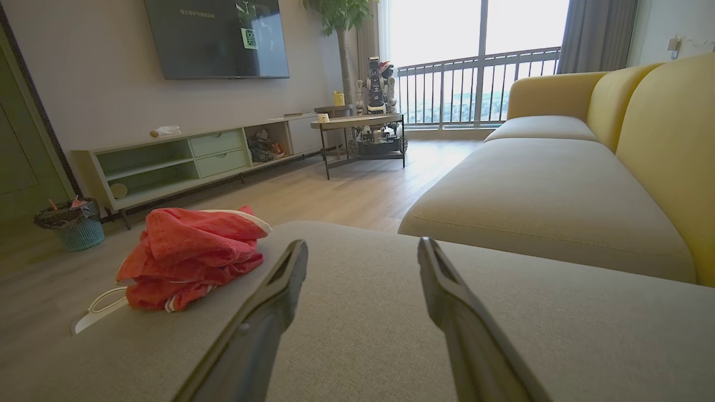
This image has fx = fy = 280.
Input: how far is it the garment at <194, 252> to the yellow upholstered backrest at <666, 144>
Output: Approx. 1123 mm
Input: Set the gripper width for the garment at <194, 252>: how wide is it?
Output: Approx. 126 mm
